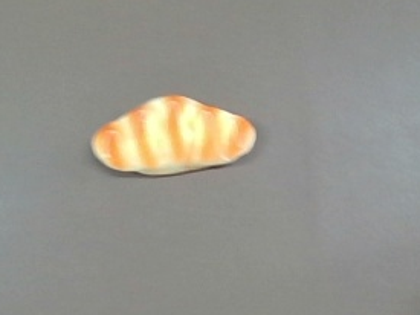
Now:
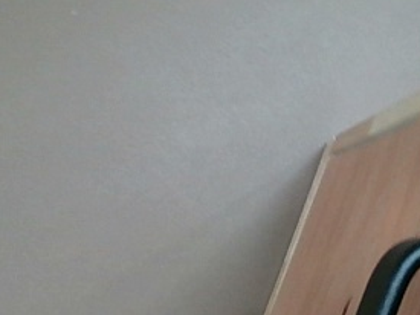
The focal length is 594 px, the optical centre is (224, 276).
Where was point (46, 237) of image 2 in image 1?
[394, 193]
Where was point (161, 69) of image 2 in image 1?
out of view
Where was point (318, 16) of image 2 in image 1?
out of view
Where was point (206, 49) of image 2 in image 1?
out of view
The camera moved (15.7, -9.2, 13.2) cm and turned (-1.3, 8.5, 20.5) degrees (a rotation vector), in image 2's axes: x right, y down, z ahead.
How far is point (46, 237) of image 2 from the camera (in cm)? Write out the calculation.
Same point in image 1: (394, 193)
Lens distortion: small
Without the rotation = (394, 193) rotated by (1.3, -8.5, -20.5) degrees = (263, 144)
Parallax in x = 263 − 46 = 217 px
Pixels from centre = 263 − 224 = 39 px
Depth = (focal length × move right − pixels from centre × move ahead) / parallax = (594 × 15.7 − 39 × 13.2) / 217 = (9325.8 − 514.8) / 217 = 8811 / 217 = 40.6 cm
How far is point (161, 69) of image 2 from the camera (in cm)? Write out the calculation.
Same point in image 1: out of view, so can't triangulate
Depth ≈ 41.1 cm
